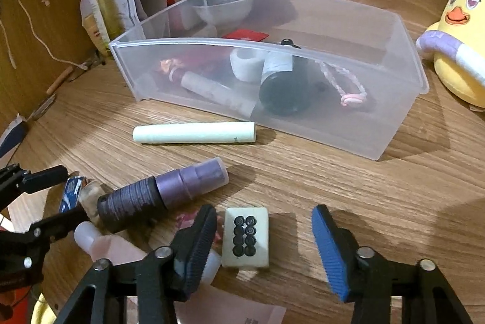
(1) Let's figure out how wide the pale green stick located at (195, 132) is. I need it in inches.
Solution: 0.7 inches
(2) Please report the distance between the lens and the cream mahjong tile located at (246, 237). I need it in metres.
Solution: 0.108 metres
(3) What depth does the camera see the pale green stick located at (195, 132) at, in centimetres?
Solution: 16.3 centimetres
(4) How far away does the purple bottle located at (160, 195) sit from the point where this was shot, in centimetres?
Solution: 12.4 centimetres
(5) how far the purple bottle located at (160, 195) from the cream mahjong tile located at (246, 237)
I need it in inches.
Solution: 2.4 inches
